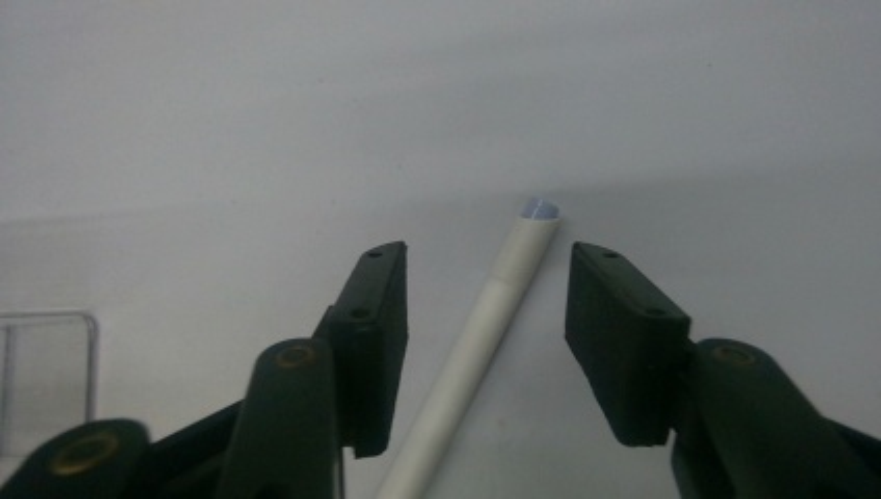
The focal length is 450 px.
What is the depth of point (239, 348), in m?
0.169
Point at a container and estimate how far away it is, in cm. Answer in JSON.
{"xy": [63, 321], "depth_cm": 18.8}
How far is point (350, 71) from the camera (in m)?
0.170
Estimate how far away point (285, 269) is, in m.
0.168
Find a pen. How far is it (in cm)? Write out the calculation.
Location: (489, 310)
Edges: (456, 346), (490, 363)
Apparent size = √((490 − 456)² + (363 − 346)²) = 38 px
Physical size ≈ 1.2 cm
Depth = focal length × physical size / apparent size = 450 × 1.2 / 38 = 14.2 cm
